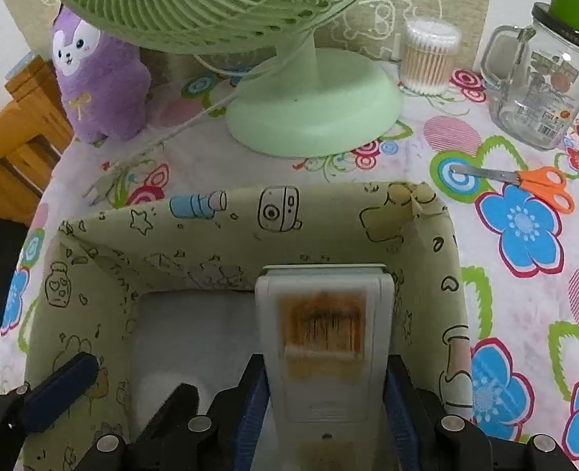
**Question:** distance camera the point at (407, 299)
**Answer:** About 13.1 centimetres

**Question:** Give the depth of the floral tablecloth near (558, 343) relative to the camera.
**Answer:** About 15.2 centimetres

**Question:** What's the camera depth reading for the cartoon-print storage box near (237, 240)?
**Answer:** About 14.2 centimetres

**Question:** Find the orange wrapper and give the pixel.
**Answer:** Not in view

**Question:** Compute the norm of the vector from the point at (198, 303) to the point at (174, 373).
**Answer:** About 5.0 centimetres

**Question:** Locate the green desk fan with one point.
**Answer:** (313, 106)

